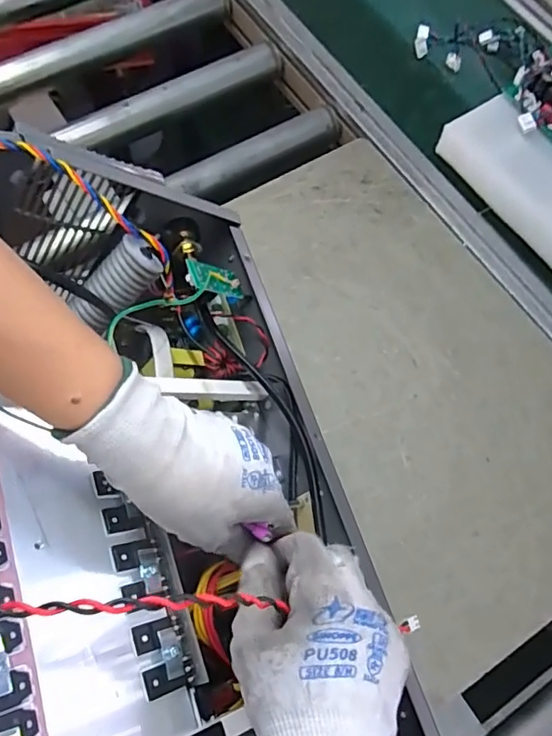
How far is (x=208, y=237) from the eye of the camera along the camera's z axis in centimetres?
46.6

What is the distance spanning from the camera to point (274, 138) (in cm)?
76.7

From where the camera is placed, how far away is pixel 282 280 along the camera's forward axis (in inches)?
25.05

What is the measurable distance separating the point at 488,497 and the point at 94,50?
861 millimetres

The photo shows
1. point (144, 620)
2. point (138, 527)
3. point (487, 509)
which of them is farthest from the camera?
point (487, 509)

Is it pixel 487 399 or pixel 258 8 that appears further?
pixel 258 8

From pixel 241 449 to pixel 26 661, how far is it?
0.483ft

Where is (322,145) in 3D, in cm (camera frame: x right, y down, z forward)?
(6.8, -30.7, 78.5)

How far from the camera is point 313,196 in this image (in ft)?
2.29

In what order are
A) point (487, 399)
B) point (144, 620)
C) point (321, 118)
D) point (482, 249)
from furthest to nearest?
point (321, 118)
point (482, 249)
point (487, 399)
point (144, 620)

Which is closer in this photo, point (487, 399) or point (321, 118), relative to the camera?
point (487, 399)

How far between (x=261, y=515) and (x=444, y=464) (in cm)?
31.6

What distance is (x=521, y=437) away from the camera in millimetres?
549

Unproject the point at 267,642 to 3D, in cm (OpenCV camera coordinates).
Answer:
(-0.4, 13.2, 22.9)

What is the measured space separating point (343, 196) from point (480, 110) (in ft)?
0.62

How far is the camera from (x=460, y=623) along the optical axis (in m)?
0.46

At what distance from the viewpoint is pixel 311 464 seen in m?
0.38

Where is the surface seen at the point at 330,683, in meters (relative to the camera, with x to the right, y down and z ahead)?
(0.025, 0.143, 0.212)

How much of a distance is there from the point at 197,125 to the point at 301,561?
761 mm

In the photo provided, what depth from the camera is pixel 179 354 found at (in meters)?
0.46

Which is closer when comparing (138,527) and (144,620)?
(144,620)

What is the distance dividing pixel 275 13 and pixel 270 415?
2.404 feet

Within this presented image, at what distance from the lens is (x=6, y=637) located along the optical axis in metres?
0.22
